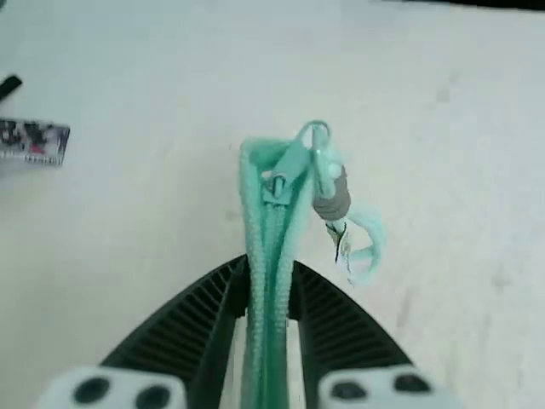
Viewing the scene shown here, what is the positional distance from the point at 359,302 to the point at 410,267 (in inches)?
1.99

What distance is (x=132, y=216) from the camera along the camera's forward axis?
1.250 ft

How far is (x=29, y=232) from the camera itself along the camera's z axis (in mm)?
399

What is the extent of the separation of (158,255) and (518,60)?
0.37 meters

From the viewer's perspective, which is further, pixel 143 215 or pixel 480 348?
pixel 143 215

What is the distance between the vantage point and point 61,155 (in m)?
0.42

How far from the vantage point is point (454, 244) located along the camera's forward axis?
0.31 meters

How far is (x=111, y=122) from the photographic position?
426 millimetres

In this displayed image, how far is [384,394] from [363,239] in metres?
0.26

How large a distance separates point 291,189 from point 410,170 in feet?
0.73

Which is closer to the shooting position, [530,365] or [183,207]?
[530,365]

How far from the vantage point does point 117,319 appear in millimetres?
347

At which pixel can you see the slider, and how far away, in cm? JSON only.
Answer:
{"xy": [293, 161], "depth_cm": 14.4}

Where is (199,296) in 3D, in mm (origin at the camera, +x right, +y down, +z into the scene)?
(-23, 27, 112)

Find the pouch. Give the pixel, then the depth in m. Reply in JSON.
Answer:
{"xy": [269, 213], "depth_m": 0.142}

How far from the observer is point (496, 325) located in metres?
0.28

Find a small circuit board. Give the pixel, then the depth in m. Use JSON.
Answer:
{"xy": [35, 141], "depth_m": 0.427}

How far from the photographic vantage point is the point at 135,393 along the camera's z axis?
73 mm

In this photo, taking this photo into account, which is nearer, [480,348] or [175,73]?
[480,348]

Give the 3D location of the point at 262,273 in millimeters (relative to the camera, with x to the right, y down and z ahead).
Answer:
(-6, 24, 131)
